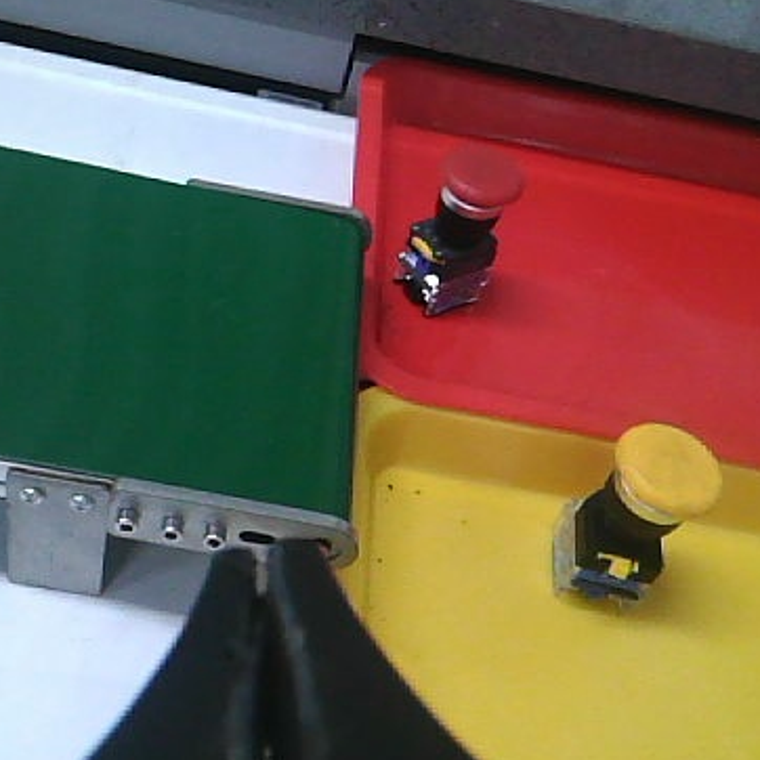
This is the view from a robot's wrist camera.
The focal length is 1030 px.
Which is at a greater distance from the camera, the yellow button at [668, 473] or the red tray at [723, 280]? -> red tray
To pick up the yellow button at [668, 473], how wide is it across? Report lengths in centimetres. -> 3.6
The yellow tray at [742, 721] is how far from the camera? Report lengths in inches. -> 15.1
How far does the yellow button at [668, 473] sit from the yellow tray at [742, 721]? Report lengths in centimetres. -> 10.4
